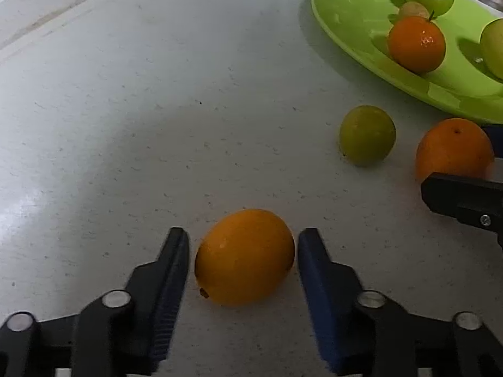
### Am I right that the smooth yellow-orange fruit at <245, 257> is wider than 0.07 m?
No

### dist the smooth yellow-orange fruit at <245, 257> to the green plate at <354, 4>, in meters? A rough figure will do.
0.24 m

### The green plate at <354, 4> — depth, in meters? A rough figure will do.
0.26 m

